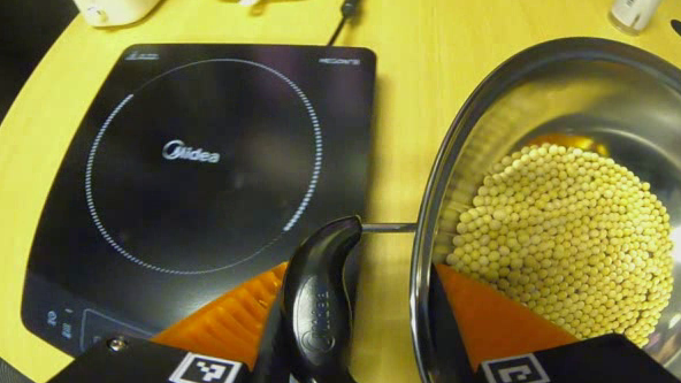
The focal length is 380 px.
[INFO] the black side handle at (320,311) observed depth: 11.3 cm
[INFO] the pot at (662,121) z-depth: 16.3 cm
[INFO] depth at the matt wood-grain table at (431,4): 37.2 cm
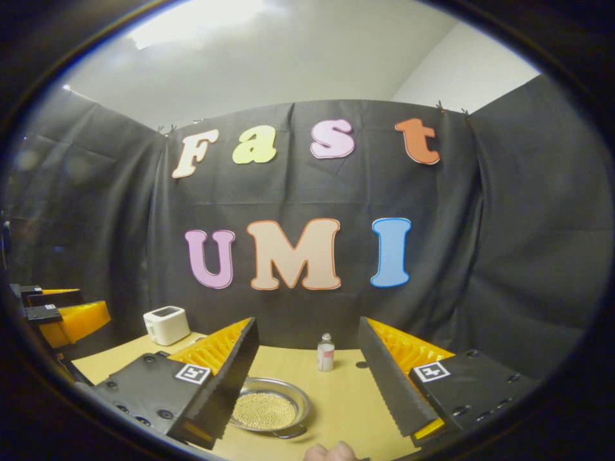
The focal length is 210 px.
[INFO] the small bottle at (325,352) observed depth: 58.5 cm
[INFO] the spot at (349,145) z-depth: 85.4 cm
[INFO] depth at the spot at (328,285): 78.1 cm
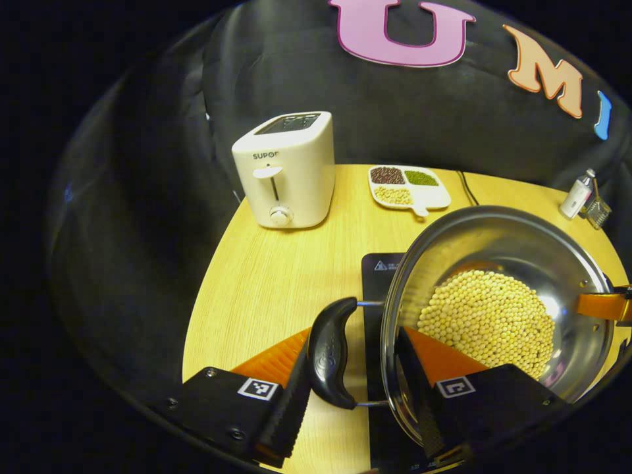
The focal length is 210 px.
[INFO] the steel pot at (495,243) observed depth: 15.3 cm
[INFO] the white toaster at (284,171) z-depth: 24.8 cm
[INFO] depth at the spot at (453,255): 16.3 cm
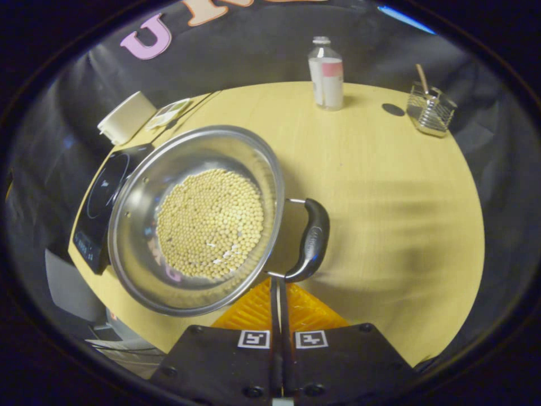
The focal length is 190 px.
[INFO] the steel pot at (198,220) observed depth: 23.4 cm
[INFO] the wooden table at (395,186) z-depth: 21.6 cm
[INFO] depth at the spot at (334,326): 7.2 cm
